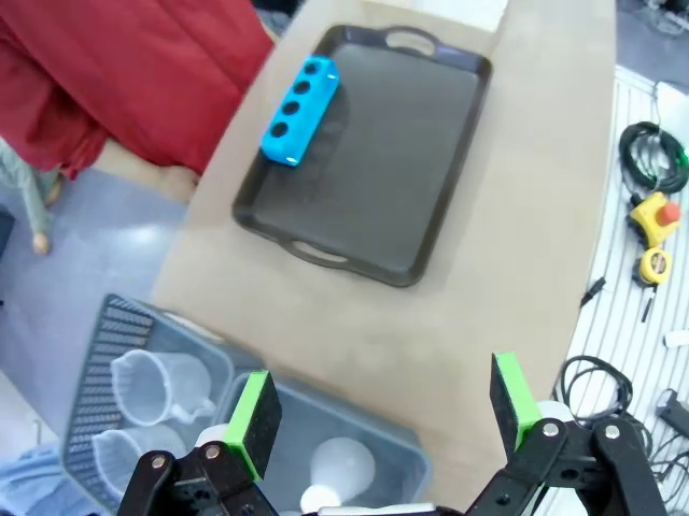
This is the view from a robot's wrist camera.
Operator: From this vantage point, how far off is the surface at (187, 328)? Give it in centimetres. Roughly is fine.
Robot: ~45 centimetres
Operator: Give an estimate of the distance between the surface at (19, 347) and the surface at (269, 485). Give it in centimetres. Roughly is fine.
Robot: ~231 centimetres
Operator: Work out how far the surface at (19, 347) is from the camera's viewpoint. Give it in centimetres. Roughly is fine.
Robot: ~176 centimetres
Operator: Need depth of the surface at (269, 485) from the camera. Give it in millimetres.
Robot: ~479 millimetres
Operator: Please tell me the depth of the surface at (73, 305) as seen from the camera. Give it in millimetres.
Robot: ~1717 millimetres
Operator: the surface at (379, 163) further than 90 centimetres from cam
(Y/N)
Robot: N
